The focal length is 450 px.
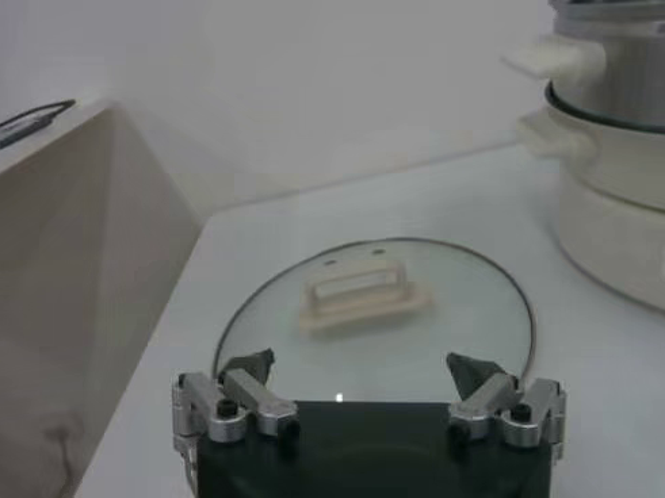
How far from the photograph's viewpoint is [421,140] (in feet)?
2.139

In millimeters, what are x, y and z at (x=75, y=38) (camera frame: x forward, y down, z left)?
(579, -271, 331)

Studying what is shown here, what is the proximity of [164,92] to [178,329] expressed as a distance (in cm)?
34.1

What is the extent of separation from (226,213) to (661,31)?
0.569 metres

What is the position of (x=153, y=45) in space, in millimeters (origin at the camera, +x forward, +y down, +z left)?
(584, -265, 233)

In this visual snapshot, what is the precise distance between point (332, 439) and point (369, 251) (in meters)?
0.358

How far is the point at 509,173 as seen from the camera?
1.894 ft

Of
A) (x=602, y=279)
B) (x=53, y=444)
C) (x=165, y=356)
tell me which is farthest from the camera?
(x=53, y=444)

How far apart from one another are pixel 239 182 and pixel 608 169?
0.506 m

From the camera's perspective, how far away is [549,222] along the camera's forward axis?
1.536 ft

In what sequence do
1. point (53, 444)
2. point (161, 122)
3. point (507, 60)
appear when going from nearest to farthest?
1. point (507, 60)
2. point (161, 122)
3. point (53, 444)

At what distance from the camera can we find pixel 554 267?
0.408 m

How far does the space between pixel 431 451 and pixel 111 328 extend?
2.703ft

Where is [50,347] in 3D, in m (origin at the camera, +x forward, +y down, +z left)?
(0.853, 0.186, 0.534)

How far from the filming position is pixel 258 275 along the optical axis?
1.697 feet

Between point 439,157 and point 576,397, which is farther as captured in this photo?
point 439,157

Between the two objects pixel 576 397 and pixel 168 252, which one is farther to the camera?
pixel 168 252

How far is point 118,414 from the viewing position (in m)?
0.384

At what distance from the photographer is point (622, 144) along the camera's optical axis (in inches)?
11.42

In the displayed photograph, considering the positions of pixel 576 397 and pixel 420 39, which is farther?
pixel 420 39

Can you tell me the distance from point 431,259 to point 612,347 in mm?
184

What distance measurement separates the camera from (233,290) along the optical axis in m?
0.504

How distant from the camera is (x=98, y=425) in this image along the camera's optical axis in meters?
0.972
